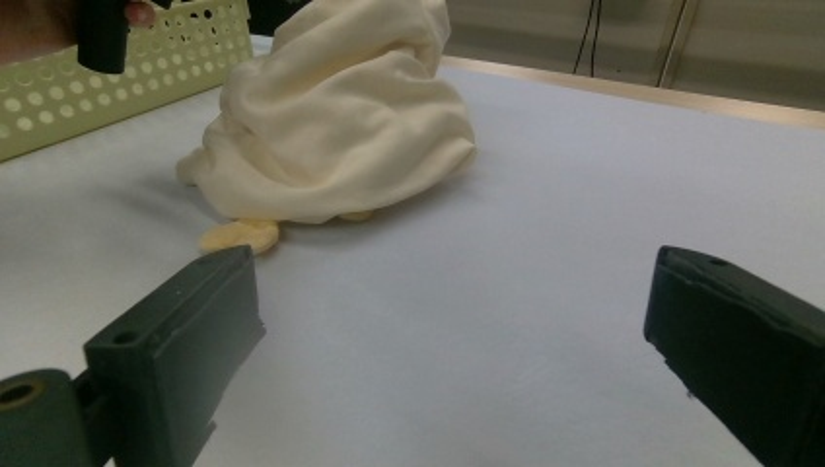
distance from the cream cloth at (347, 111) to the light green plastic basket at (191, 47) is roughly 11 inches
